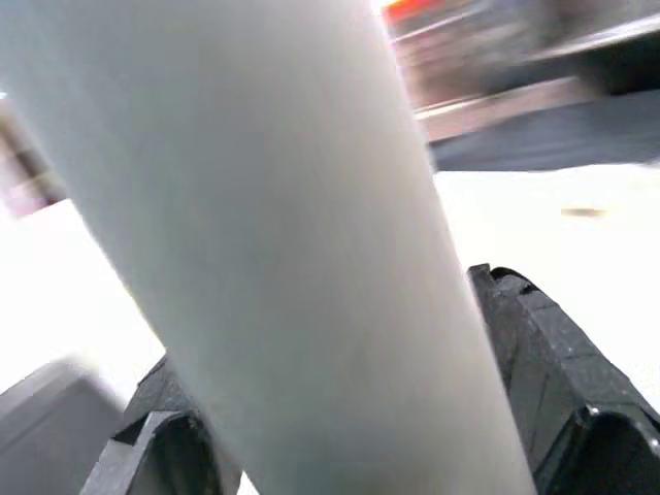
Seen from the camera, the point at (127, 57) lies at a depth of 4.4 cm.
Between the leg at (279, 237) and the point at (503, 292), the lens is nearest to the leg at (279, 237).
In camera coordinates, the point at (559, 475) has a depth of 6.1 cm.
